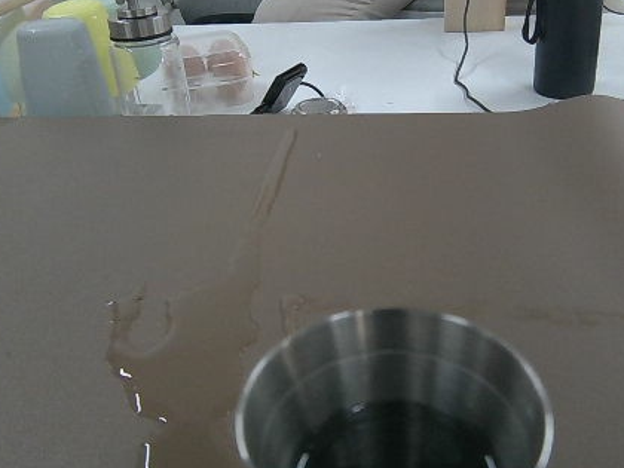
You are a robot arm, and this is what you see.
(1) Compute the depth of the point at (x=308, y=23) in camera coordinates.
Solution: 117.7 cm
(2) Please estimate how far the point at (x=308, y=23) lies from the point at (x=46, y=410).
Solution: 99.9 cm
(3) For my depth test, please say which of the point at (x=149, y=308) and the point at (x=480, y=64) is the farther object.
Solution: the point at (x=480, y=64)
